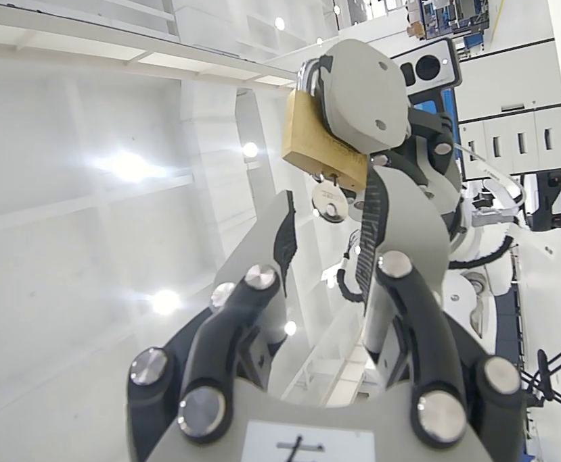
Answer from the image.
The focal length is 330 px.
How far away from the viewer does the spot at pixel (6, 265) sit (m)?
Roughly 3.75 metres.
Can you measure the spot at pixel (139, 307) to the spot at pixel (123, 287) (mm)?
Around 373 millimetres.
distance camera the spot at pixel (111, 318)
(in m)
That's 4.45 metres.
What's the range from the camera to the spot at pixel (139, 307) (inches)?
Roughly 184 inches from the viewpoint.
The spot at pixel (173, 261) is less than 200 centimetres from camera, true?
No
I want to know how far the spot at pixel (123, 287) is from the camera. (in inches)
Around 178 inches.
